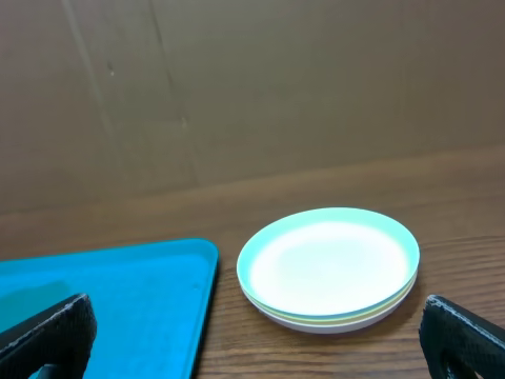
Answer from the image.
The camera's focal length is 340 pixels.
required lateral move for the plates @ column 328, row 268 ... right
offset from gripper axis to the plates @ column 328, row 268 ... right: 0.076 m, down: 0.157 m
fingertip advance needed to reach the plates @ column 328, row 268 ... 0.223 m
